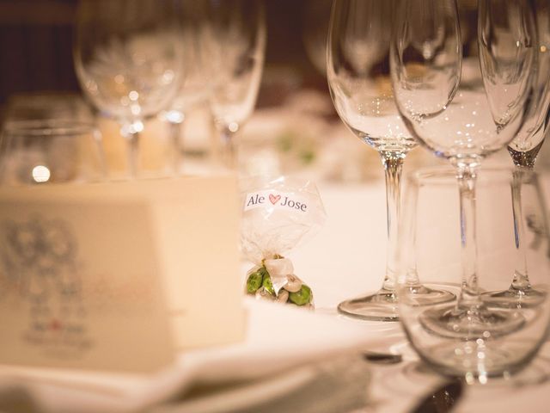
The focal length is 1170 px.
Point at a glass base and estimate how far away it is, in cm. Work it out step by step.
Pixel: (483, 360)
Opposite edges: (421, 358), (545, 367)
Size in the image = √((545 - 421)² + (367 - 358)²) = 124 px
Physical size ≈ 7.3 cm
Depth = focal length · physical size / size in the image = 1170 · 7.3 / 124 = 68.9 cm
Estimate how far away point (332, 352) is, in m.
0.635
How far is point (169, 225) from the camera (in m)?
0.655
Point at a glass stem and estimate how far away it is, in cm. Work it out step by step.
Pixel: (468, 239)
Opposite edges: (465, 165), (470, 310)
Size in the image = √((470 - 465)² + (310 - 165)²) = 145 px
Physical size ≈ 9.0 cm
Depth = focal length · physical size / size in the image = 1170 · 9.0 / 145 = 72.6 cm
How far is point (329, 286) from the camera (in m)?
0.941
